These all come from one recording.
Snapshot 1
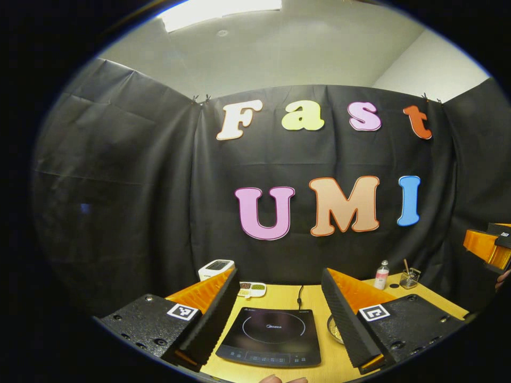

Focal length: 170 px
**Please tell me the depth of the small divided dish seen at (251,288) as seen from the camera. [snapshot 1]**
Approx. 28.1 in.

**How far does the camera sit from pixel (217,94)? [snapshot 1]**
Approx. 47.1 in.

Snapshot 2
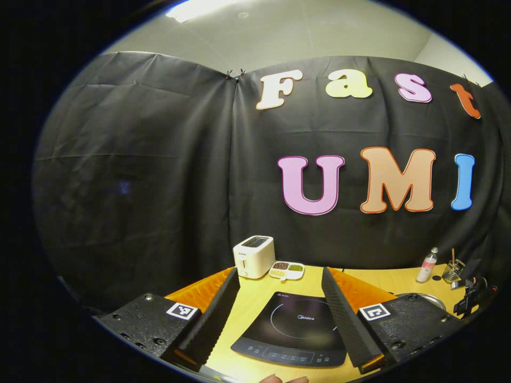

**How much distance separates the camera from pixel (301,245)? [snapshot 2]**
Approx. 29.5 in.

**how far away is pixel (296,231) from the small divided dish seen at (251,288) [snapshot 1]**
Approx. 15.8 in.

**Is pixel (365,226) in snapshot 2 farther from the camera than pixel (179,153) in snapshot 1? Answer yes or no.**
No.

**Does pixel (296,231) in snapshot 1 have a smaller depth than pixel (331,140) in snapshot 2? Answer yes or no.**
No.

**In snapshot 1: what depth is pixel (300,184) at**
Approx. 31.1 in.

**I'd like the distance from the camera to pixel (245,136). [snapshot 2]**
Approx. 36.1 in.

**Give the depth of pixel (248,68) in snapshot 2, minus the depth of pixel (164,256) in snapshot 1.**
10.7 in.

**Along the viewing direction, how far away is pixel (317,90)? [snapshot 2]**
Approx. 27.1 in.

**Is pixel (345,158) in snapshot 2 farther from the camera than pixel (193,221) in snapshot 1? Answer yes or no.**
No.

